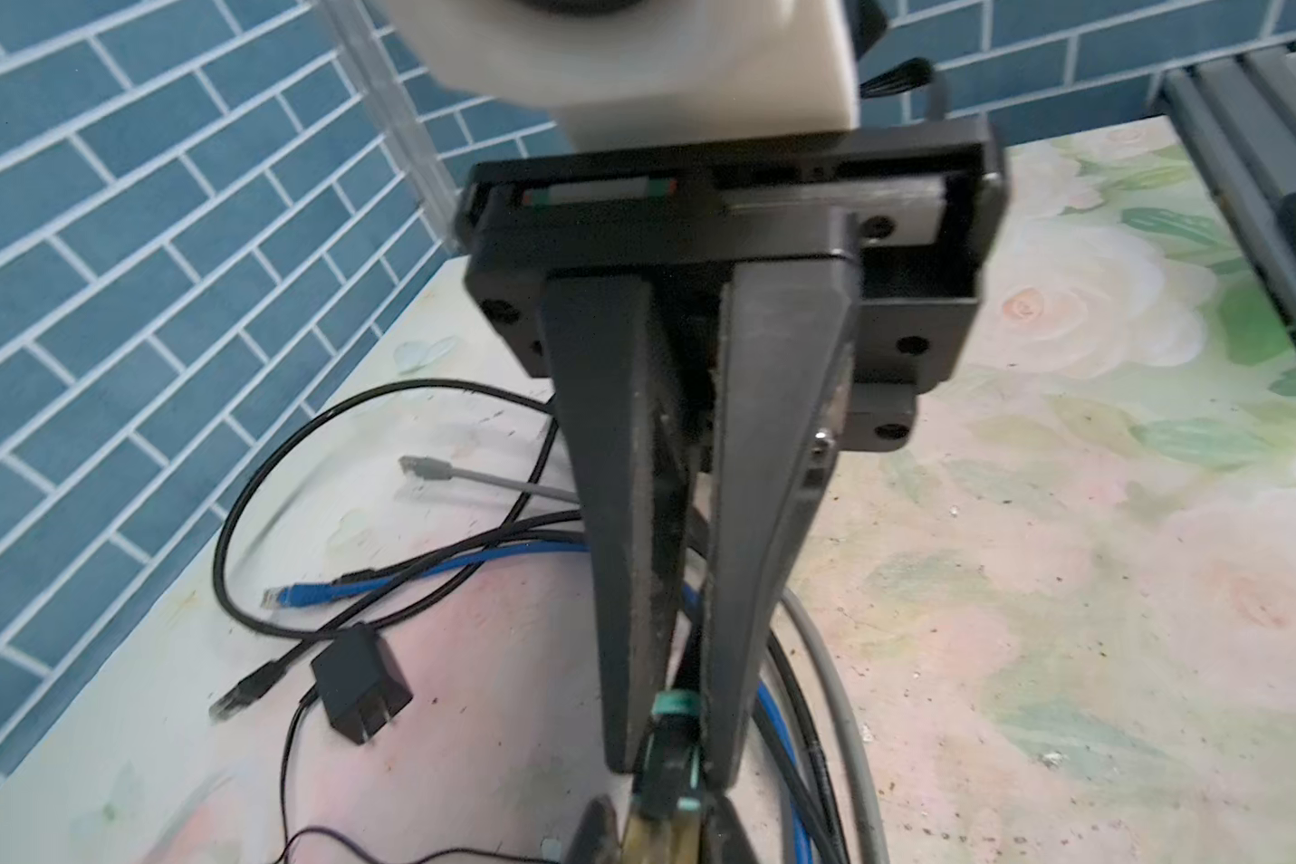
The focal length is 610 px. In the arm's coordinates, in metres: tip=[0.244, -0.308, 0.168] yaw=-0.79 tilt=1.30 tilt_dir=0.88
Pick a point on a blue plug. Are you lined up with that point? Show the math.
Blue plug: at (293, 596)
Spot straight below the gripper: (648, 824)
Gap right in the image ≈ -0.289 m
Gap up in the image ≈ 0.204 m
Image right, in the arm's axes = (cos(yaw), sin(yaw)) = (cos(-0.79), sin(-0.79)) = (0.704, -0.710)
Image up, in the arm's axes = (-sin(yaw), cos(yaw)) = (0.710, 0.704)
Move = gap right * image right + gap up * image up = -0.289 * (0.704, -0.710) + 0.204 * (0.710, 0.704) = (-0.059, 0.349) m
Target = tip + move = (0.244, -0.308) + (-0.059, 0.349) = (0.185, 0.041) m
Length of the move = sqrt((-0.059)^2 + 0.349^2) = 0.354 m
Lined up (within 0.02 m)? 0.354 >= 0.02, so no
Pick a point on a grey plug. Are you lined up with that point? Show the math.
Grey plug: at (426, 466)
Spot straight below the gripper: (648, 824)
Gap right in the image ≈ -0.226 m
Gap up in the image ≈ 0.304 m
Image right, in the arm's axes = (cos(yaw), sin(yaw)) = (cos(-0.79), sin(-0.79)) = (0.704, -0.710)
Image up, in the arm's axes = (-sin(yaw), cos(yaw)) = (0.710, 0.704)
Move = gap right * image right + gap up * image up = -0.226 * (0.704, -0.710) + 0.304 * (0.710, 0.704) = (0.057, 0.374) m
Target = tip + move = (0.244, -0.308) + (0.057, 0.374) = (0.301, 0.066) m
Length of the move = sqrt(0.057^2 + 0.374^2) = 0.378 m
Lined up (within 0.02 m)? 0.378 >= 0.02, so no
